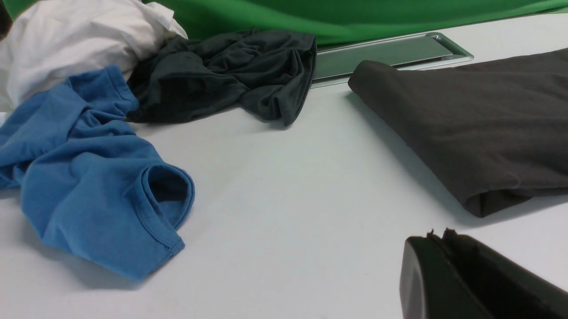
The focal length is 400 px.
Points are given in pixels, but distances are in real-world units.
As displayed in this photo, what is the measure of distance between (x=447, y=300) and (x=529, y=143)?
0.30 meters

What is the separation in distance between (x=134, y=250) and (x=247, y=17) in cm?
40.5

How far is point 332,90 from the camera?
522 millimetres

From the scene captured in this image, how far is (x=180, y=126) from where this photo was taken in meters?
0.49

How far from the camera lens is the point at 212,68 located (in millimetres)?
516

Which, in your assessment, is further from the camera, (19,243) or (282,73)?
(282,73)

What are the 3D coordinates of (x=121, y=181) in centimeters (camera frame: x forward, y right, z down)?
(35.2, -14.4, 1.5)

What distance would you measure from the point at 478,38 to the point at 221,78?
389 mm

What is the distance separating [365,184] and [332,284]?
0.11 meters

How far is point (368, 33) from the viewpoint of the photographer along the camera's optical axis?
630mm

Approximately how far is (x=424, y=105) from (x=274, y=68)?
8.16 inches

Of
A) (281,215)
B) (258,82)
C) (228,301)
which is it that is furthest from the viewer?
(258,82)

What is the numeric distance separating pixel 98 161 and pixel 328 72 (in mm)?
331

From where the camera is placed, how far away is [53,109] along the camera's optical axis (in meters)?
0.42

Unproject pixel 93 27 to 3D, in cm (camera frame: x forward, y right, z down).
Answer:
(47.4, -22.6, -16.2)

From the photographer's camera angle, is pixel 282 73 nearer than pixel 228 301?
No

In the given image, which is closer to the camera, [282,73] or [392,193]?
[392,193]

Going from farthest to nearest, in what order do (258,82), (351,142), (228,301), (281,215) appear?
(258,82), (351,142), (281,215), (228,301)

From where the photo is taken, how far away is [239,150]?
43.3 centimetres

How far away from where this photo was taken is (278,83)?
1.700 feet

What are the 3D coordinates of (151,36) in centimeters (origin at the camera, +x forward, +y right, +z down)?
(51.5, -17.1, -16.5)

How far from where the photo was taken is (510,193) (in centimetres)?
31.4

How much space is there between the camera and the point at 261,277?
0.29m
